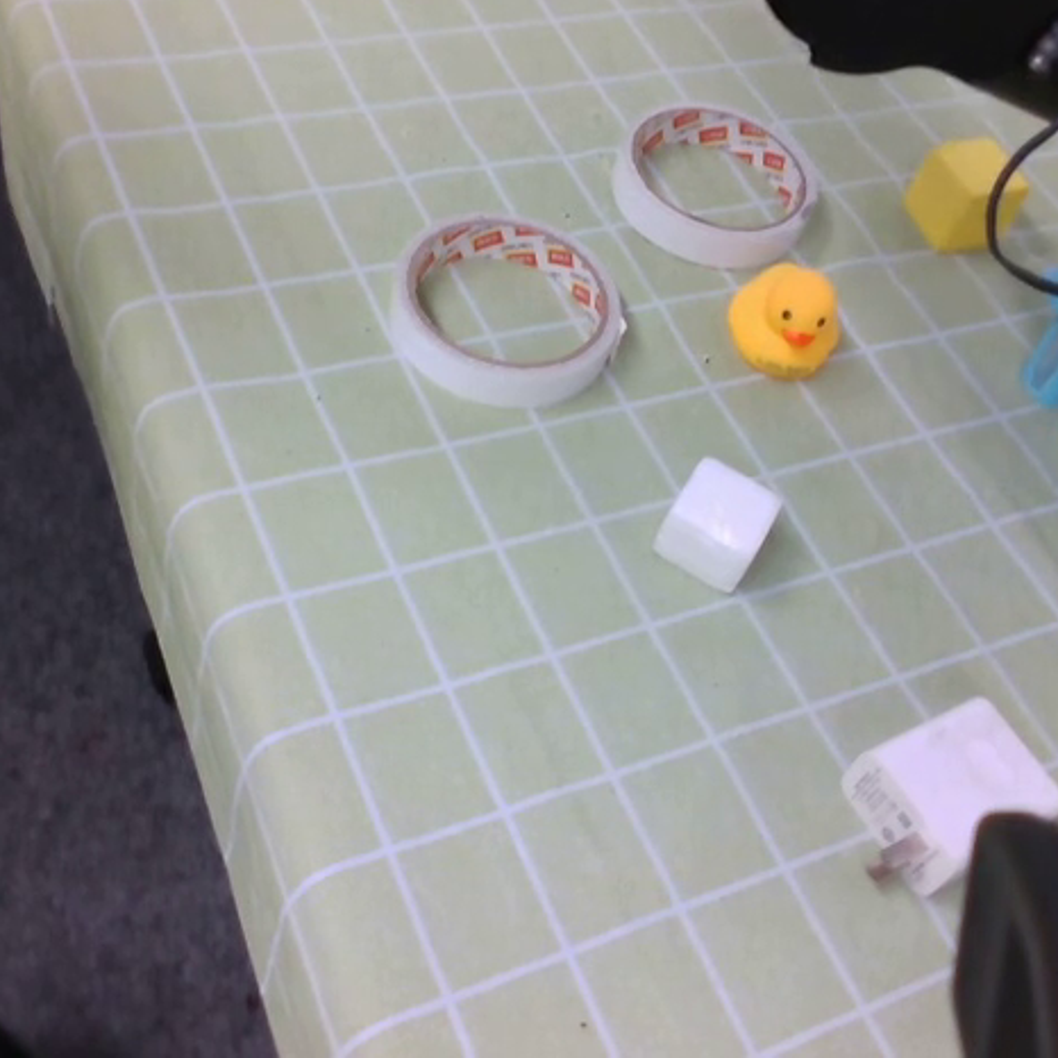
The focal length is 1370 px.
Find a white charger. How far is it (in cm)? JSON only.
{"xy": [954, 788], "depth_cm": 45.2}
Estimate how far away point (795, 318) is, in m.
0.557
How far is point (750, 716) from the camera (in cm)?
48.3
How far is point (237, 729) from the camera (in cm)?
45.4
